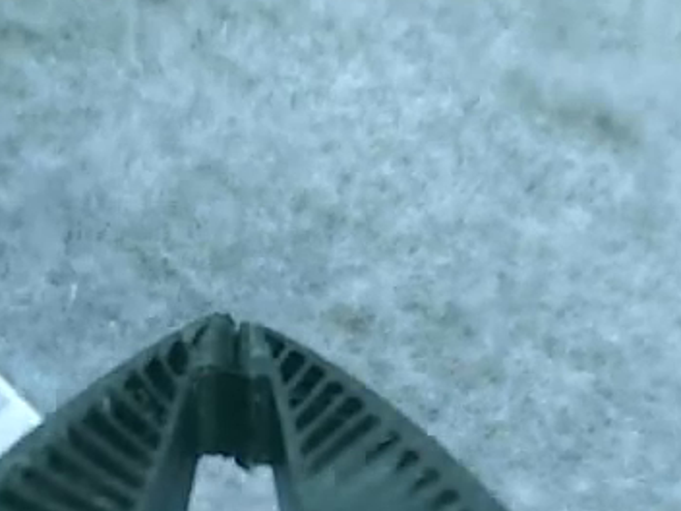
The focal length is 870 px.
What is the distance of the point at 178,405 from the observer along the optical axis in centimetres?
10.9

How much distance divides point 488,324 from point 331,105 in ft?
0.18

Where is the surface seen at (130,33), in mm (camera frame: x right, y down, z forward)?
(-45, -47, 180)

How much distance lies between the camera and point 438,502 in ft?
0.31

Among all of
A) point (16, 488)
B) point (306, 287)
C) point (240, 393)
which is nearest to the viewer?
point (16, 488)

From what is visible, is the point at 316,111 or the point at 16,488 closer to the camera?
the point at 16,488

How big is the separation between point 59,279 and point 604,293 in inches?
4.47

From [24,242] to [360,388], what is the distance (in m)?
0.09

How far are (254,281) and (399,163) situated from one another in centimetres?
4.0

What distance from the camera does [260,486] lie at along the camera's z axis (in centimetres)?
17.1

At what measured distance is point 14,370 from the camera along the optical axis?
0.541 ft

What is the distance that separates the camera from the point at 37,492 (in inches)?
3.61

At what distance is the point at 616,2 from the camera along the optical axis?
0.681 ft

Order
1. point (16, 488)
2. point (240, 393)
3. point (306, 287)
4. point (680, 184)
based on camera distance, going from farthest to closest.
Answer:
point (680, 184), point (306, 287), point (240, 393), point (16, 488)

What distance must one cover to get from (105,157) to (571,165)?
0.331 ft

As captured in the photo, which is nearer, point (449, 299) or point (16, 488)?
point (16, 488)

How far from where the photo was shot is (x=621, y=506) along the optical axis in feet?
0.61

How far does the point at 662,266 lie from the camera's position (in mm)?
196

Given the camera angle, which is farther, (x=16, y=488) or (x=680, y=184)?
(x=680, y=184)

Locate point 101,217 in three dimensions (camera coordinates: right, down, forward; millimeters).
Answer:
(-48, -7, 172)

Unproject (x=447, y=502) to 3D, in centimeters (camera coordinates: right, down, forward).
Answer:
(1.1, 2.6, 9.5)

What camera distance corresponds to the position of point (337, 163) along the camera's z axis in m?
0.18

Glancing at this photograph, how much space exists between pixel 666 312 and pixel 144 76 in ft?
0.40
